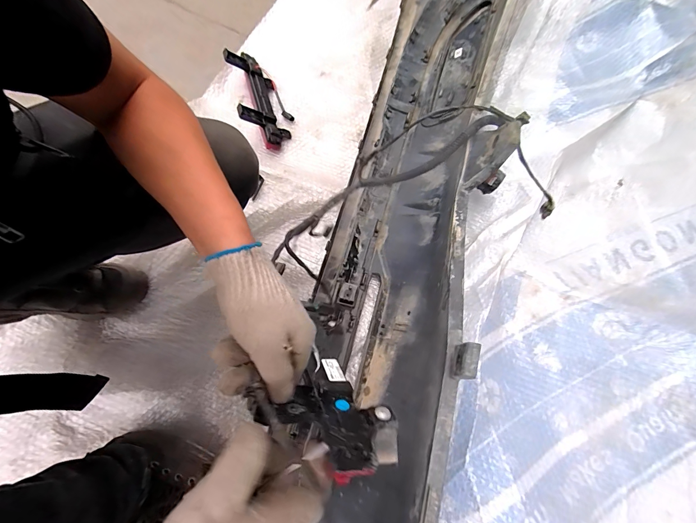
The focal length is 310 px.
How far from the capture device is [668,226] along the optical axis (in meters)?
0.628

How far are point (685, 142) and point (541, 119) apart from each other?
12.77 inches

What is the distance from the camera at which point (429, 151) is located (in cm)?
64.3

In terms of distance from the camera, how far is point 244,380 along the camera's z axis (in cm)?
27.1

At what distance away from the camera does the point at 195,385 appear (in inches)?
19.46

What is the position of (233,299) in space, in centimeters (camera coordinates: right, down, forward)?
(-9.1, 3.0, 24.8)

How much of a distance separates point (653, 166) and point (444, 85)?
0.488m

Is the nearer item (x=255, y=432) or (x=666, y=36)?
(x=255, y=432)

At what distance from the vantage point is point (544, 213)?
1.590 feet

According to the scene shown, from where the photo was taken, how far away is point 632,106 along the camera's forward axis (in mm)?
731

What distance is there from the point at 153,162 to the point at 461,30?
70.3 cm

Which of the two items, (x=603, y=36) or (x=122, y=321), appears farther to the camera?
(x=603, y=36)

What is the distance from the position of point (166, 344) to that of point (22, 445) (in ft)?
0.783

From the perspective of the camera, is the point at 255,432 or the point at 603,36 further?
the point at 603,36

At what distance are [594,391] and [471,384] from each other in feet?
0.707

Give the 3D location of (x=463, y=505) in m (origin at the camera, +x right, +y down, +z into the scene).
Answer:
(0.163, 0.343, 0.439)

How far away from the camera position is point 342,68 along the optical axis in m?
0.793

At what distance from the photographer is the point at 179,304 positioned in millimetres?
562

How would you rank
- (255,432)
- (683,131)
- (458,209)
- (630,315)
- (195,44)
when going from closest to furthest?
(255,432)
(458,209)
(630,315)
(683,131)
(195,44)

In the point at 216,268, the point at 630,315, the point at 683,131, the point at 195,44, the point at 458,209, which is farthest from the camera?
the point at 195,44

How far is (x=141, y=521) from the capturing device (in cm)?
37.7

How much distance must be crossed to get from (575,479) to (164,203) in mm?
665

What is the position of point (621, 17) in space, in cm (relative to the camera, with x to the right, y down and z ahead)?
(66.2, -59.2, 76.2)
